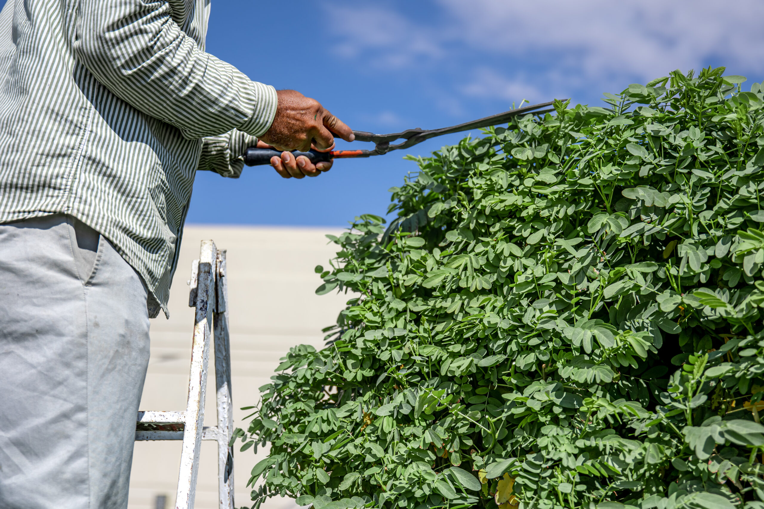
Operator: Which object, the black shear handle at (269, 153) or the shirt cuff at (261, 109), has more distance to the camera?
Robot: the black shear handle
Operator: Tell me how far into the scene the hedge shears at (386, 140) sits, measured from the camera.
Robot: about 145.9 cm
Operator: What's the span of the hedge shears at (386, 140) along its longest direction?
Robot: about 61.0 cm
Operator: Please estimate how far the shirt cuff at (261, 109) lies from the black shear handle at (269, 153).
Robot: about 26.8 cm
